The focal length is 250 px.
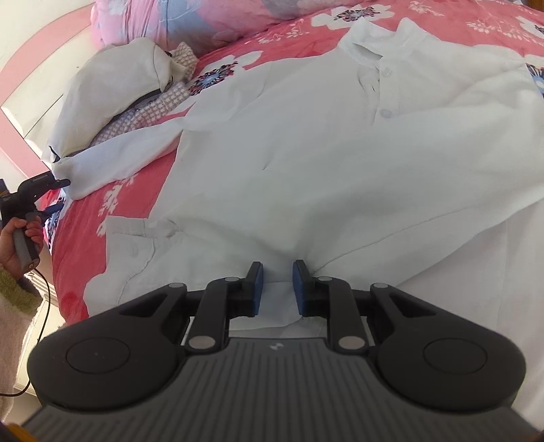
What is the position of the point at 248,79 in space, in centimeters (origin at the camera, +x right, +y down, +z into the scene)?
(-4.1, -18.8, 33.2)

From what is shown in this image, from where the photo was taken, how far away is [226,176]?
23.2 centimetres

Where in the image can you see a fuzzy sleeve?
[14, 306]

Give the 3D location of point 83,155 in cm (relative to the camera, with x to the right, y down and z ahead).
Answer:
(-37.9, -10.5, 38.5)

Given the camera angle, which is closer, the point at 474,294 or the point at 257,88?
the point at 474,294

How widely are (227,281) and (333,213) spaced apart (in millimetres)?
87

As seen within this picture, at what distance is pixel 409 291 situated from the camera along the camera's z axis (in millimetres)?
116

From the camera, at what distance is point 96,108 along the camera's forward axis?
0.409 meters

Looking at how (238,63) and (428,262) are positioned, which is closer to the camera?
(428,262)

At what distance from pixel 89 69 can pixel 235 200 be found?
21.47 inches

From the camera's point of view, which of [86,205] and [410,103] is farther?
[86,205]

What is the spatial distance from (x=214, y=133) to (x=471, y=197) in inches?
10.83

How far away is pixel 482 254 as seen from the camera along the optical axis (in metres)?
0.106

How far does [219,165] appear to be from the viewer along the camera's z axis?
0.249 m

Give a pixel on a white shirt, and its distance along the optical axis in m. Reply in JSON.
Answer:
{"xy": [306, 153], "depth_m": 0.206}

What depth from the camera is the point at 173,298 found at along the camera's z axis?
76 millimetres

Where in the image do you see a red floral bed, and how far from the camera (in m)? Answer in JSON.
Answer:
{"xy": [136, 177], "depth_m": 0.330}

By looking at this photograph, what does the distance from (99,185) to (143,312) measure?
0.406 meters

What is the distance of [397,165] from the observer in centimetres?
16.2

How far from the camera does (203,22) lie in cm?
57.6
